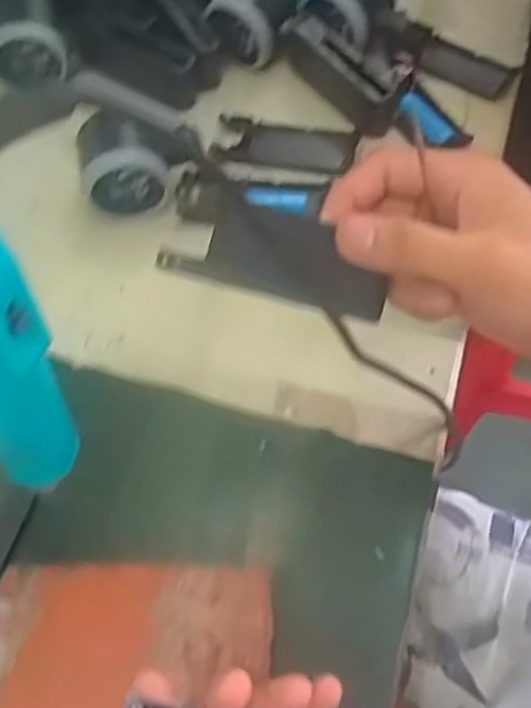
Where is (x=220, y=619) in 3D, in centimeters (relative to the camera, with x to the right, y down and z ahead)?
(-2.1, 12.5, 35.1)

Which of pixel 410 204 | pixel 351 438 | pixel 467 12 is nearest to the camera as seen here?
pixel 410 204

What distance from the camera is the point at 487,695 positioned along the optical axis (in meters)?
0.53

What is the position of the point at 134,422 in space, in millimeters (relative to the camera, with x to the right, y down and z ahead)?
(-80, 42, 455)

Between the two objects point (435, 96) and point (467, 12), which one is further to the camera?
point (467, 12)

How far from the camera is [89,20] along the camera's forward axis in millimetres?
542

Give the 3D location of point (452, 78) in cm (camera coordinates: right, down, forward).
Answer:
(14.4, -21.3, 56.9)

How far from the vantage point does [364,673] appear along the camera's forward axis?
381 mm

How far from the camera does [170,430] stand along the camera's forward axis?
0.46m

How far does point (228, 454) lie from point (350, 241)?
18.4cm

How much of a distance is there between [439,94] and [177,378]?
299mm

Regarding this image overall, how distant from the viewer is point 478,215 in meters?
0.32

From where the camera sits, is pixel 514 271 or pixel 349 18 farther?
pixel 349 18

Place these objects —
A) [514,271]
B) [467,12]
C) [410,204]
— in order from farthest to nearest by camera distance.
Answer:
[467,12] → [410,204] → [514,271]

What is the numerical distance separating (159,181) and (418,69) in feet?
0.73

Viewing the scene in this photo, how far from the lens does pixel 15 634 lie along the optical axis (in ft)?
1.13

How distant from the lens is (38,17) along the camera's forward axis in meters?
0.54

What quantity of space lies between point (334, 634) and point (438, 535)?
20.1cm

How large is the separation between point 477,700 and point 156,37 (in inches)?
21.06

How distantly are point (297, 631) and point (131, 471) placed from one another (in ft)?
0.44

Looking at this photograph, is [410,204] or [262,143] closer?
[410,204]

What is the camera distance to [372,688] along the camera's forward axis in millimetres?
376

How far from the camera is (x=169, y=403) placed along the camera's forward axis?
1.506 feet
